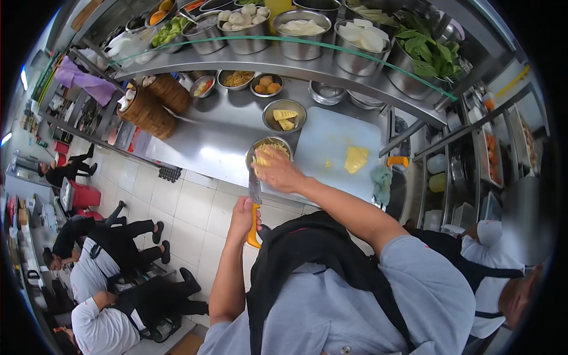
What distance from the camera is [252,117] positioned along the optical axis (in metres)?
0.780

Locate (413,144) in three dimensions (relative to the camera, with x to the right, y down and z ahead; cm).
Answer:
(145.5, -40.1, 151.5)

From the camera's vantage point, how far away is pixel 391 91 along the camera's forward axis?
0.336 metres

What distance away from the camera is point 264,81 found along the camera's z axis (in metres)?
0.748

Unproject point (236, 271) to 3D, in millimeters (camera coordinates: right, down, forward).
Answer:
(-109, 238, 435)

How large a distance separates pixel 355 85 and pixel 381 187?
0.428 meters

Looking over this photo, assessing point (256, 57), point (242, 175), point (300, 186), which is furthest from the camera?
point (242, 175)

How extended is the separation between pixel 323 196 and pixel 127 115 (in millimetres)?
791

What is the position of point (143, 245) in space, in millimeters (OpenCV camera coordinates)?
(-1457, 685, 1493)

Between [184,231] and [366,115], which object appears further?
[184,231]

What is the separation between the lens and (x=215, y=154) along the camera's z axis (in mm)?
769

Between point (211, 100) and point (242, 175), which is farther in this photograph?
point (211, 100)

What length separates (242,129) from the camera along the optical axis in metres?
0.766

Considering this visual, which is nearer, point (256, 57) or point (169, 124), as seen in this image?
point (256, 57)

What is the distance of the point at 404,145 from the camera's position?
105.6cm

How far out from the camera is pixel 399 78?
29.2cm

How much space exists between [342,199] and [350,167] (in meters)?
0.258

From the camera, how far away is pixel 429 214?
3.482 feet

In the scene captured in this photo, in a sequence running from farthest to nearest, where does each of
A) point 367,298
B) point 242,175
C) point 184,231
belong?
1. point 184,231
2. point 242,175
3. point 367,298

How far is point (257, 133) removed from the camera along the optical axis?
2.494ft

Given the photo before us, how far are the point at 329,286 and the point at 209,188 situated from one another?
1492 millimetres

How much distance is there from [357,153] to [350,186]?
0.455 ft

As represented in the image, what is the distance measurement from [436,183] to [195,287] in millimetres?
2263
